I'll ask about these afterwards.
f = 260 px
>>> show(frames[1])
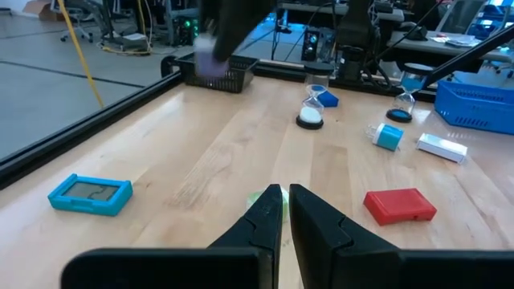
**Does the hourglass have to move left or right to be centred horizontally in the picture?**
left

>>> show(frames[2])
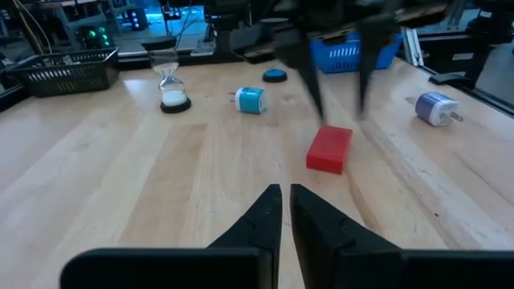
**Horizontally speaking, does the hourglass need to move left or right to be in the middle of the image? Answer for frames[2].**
right

